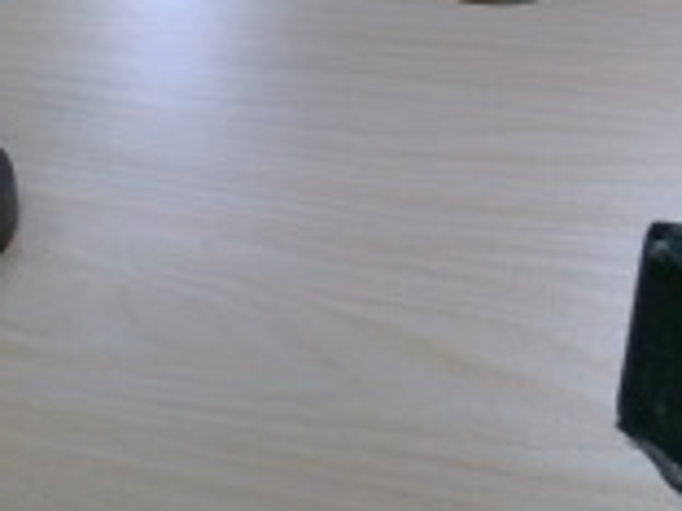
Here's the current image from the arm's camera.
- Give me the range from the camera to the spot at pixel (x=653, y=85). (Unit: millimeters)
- approx. 342mm
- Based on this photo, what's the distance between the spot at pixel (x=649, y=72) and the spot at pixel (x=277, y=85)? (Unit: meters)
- approx. 0.129m
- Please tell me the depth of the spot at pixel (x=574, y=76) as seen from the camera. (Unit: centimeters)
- approx. 34.9cm
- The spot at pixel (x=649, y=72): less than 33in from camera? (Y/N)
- Y
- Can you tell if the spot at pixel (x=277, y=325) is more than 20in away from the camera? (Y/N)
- N
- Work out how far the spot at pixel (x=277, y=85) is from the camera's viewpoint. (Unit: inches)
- approx. 13.2in
